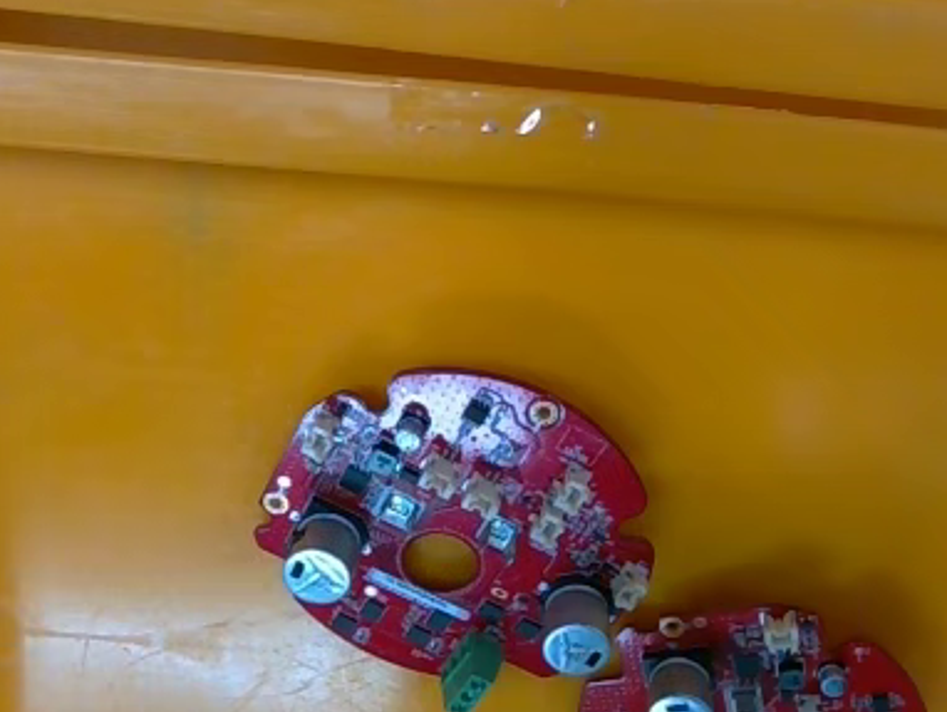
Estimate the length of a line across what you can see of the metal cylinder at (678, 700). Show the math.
Actual size ≈ 1.4 cm
Opposite edges: (650, 700), (710, 700)
Size in pixels = 710 − 650 = 60 px
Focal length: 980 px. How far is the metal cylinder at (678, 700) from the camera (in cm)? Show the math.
Depth = focal length × actual size / size in pixels = 980 × 1.4 / 60 = 22.9 cm
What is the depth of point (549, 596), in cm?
23.8
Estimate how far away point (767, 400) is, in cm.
23.2
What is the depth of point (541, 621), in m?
0.246
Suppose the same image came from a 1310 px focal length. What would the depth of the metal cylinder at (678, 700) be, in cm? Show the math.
Depth = focal length × actual size / size in pixels = 1310 × 1.4 / 60 = 30.6 cm
